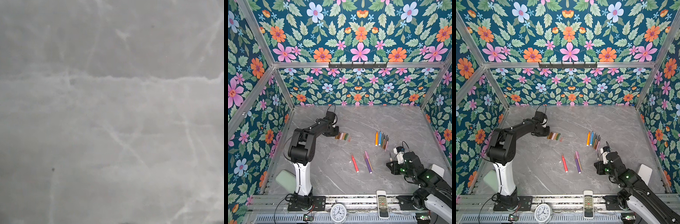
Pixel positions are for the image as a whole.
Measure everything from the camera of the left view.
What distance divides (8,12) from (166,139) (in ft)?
0.213

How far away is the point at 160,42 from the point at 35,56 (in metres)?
0.042

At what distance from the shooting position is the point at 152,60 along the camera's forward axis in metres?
0.106

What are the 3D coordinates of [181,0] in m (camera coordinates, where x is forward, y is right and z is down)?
(0.110, 0.021, -0.033)

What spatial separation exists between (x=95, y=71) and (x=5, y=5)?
3.3 cm

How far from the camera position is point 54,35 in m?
0.096

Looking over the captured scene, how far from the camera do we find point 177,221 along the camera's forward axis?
0.107 metres

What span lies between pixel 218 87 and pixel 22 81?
0.226 feet

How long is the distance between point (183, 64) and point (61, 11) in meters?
0.045

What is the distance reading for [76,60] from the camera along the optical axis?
0.320ft

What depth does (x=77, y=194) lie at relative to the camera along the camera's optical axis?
9.5 centimetres

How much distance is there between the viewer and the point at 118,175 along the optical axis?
101 mm

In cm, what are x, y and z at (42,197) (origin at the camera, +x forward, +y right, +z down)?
(9.1, -2.3, 2.7)

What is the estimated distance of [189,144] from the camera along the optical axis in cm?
11.0

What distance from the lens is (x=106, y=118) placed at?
0.100m

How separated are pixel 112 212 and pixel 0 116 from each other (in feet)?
0.159

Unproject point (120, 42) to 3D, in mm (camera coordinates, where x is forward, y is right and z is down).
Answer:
(103, 1, -20)

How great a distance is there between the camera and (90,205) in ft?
0.317
